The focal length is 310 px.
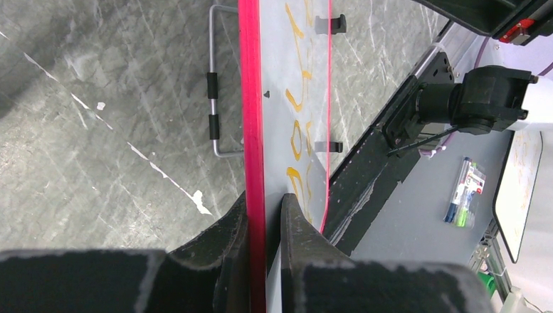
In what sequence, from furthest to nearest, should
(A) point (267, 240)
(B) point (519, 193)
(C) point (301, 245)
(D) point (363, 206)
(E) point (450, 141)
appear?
(B) point (519, 193)
(E) point (450, 141)
(D) point (363, 206)
(A) point (267, 240)
(C) point (301, 245)

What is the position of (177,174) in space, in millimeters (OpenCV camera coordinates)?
(-101, 19, 315)

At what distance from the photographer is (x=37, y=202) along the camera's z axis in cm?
25.5

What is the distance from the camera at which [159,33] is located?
28.7cm

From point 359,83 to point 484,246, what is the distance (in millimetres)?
610

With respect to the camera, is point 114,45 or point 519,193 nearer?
point 114,45

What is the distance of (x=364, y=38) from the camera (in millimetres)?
432

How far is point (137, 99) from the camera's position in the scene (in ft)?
0.934

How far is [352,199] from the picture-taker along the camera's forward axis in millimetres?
459

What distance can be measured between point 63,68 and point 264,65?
0.228 metres

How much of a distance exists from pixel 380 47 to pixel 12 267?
48.9cm

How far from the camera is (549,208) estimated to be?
2.957ft

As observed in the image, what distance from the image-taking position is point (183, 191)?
321 millimetres

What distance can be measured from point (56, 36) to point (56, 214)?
0.480 ft

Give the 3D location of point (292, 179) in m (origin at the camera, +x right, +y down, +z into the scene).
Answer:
(0.008, 0.012, 0.157)

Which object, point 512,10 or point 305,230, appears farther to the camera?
point 512,10

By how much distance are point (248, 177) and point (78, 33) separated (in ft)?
0.788

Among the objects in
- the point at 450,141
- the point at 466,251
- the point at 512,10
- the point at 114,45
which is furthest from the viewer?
the point at 466,251

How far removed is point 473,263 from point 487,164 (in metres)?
0.250

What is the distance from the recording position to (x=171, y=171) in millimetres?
311

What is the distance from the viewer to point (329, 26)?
0.368m

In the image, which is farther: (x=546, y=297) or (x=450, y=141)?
(x=546, y=297)

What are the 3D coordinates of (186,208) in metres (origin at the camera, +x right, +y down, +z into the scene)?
(-0.094, 0.055, 0.324)
